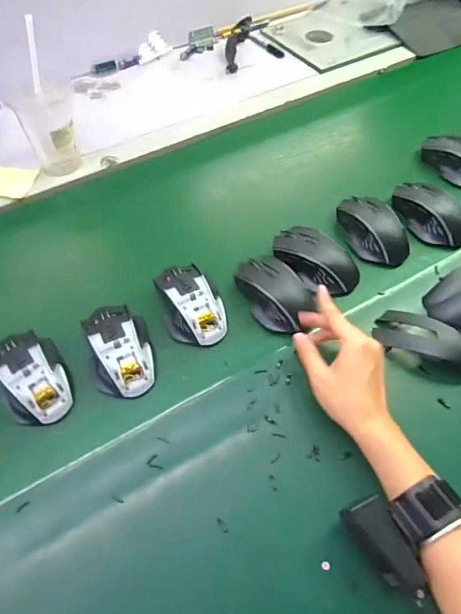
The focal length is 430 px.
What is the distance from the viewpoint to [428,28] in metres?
0.914

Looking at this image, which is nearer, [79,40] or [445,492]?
[445,492]

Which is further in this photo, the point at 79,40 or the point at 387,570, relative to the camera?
the point at 79,40

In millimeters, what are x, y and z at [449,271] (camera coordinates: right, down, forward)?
(273, -44, 567)

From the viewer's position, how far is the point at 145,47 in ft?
2.727

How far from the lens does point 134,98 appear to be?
79.5 centimetres

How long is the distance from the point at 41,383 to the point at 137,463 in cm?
13.3

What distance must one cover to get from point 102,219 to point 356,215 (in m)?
0.463

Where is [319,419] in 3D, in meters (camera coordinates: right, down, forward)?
(0.090, 0.116, 0.454)

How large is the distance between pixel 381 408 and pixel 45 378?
340 millimetres

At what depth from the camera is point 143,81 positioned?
2.681ft

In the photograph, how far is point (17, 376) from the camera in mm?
433

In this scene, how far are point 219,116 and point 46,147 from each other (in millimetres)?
305

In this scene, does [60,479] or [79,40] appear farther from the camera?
[79,40]

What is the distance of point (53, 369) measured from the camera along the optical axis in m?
0.445

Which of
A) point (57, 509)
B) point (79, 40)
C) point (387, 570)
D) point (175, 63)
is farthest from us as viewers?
point (175, 63)

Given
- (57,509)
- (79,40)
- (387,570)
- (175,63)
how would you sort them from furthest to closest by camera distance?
(175,63), (79,40), (57,509), (387,570)

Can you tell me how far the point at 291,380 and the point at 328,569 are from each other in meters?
0.177

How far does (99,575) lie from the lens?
396 mm

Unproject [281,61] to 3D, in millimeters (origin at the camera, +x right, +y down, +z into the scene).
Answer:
(98, -488, 863)

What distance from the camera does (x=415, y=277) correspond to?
572 mm

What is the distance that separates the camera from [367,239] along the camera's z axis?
58.3 cm

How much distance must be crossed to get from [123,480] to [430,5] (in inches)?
43.10
